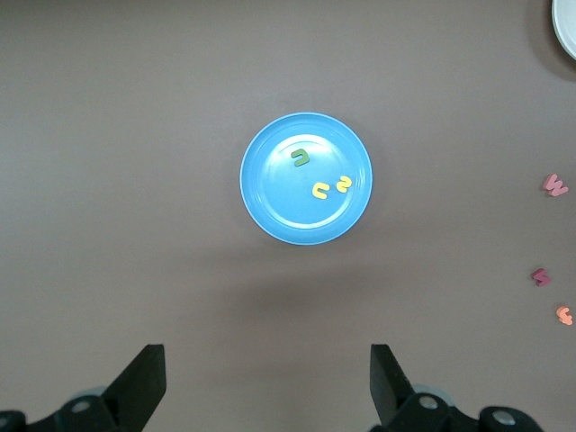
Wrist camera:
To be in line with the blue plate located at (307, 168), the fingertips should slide 0.035m right.
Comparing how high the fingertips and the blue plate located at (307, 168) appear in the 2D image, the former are lower.
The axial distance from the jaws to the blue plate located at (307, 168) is 0.381m.
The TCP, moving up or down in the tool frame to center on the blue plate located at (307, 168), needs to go 0.108m up.
